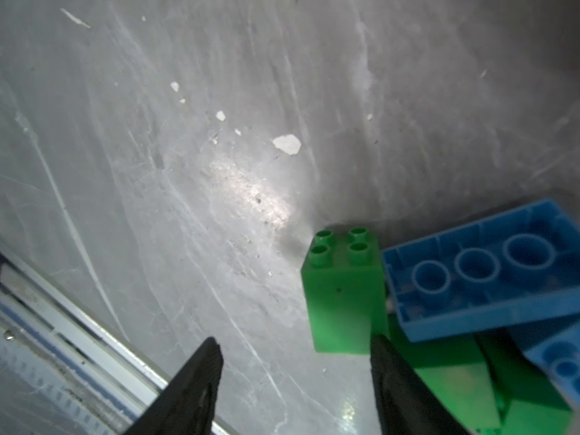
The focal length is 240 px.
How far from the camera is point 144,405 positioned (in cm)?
21.1

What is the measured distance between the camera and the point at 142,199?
0.15 metres

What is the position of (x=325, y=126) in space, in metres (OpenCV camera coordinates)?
(0.016, -0.038, 0.108)

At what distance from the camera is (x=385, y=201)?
0.11 metres

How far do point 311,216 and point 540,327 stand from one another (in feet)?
0.34

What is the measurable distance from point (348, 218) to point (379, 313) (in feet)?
0.14

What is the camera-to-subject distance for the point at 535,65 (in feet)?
0.28

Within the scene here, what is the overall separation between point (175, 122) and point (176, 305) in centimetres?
11.2

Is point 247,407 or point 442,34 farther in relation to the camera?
point 247,407

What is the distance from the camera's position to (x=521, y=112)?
0.09 m

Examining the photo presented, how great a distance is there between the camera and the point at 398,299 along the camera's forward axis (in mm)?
97

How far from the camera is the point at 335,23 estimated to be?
95mm

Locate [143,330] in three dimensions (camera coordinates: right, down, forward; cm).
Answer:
(-10.9, 7.8, 18.4)

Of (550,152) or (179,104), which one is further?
(179,104)

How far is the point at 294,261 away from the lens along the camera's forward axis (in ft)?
0.44

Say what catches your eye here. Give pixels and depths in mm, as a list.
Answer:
- upturned blue brick (493, 274): 84 mm

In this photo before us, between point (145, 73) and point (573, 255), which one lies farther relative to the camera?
point (145, 73)

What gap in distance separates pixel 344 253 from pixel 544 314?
6.6 centimetres
